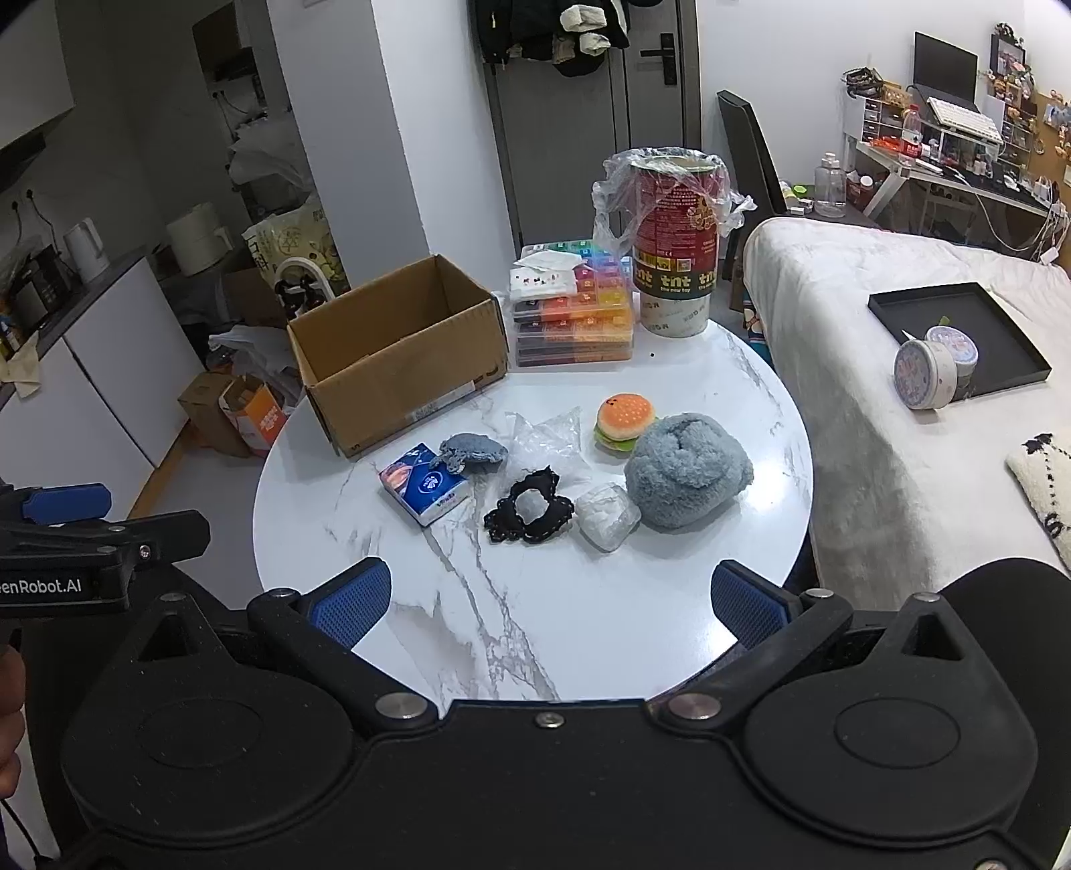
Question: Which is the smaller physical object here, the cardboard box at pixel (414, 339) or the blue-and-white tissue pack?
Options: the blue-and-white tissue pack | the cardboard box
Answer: the blue-and-white tissue pack

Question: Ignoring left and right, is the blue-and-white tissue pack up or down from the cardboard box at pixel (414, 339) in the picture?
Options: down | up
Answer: down

